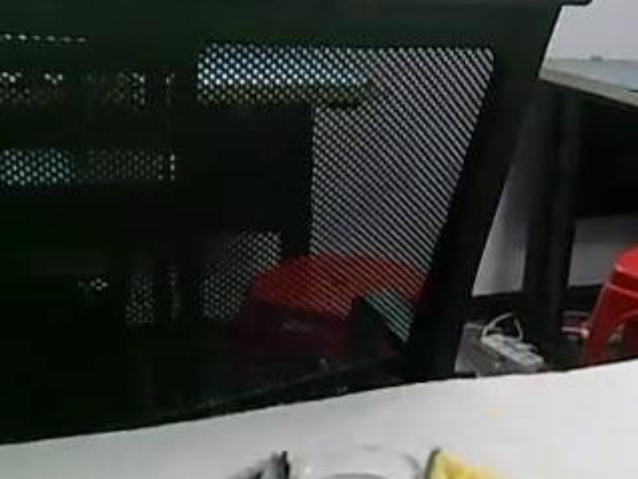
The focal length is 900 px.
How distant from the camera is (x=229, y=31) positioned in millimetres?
484

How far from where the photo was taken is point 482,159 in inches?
23.11

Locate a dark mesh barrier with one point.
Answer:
[145, 171]

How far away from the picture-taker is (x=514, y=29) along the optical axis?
538 millimetres

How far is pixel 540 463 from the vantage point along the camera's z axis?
36.8 centimetres

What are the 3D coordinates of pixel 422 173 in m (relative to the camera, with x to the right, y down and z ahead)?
(0.067, -0.043, 0.582)

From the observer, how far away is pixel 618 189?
214.2cm

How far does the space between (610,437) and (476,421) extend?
6.0 cm

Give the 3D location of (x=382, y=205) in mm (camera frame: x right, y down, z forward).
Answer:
(41, -22, 581)

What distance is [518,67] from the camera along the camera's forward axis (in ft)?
1.828

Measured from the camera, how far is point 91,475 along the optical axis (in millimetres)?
371

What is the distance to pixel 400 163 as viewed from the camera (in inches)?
22.56
